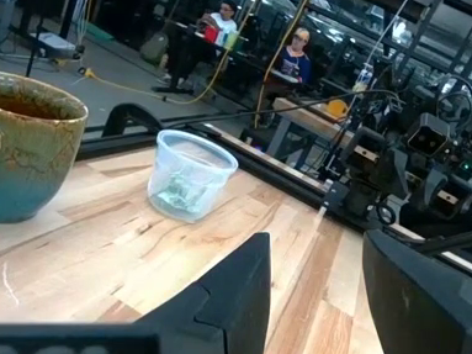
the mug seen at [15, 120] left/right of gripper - left
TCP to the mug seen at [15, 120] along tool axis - 0.20 m
